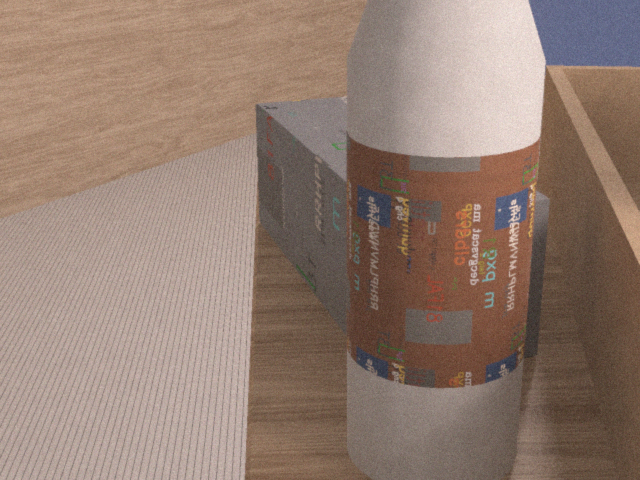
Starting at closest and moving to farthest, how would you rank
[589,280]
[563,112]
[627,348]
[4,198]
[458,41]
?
[458,41] → [627,348] → [589,280] → [563,112] → [4,198]

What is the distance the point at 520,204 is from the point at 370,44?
0.215 ft

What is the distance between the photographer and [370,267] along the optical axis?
0.302m

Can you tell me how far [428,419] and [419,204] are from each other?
72mm

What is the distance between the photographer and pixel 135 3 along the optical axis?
330.7 centimetres

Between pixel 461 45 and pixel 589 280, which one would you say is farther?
pixel 589 280

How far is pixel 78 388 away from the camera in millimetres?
2041

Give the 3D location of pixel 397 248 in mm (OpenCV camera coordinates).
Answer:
(23, 3, 292)

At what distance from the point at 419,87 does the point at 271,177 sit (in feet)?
0.842

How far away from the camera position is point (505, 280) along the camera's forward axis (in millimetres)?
298

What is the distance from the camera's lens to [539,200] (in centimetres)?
38.2

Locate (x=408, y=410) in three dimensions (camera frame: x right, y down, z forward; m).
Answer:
(0.028, 0.054, 0.310)

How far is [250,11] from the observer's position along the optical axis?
12.466ft

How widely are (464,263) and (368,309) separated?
0.036 m

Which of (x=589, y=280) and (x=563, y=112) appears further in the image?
(x=563, y=112)

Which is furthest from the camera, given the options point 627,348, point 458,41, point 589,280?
point 589,280

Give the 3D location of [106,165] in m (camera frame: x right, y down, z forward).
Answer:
(-0.735, -0.256, 3.350)

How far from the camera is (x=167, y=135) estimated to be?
3.564 meters

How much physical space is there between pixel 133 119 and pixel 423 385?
3.213 meters

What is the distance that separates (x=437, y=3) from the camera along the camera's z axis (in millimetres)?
270

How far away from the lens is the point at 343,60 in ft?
14.397

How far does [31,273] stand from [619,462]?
8.064 ft
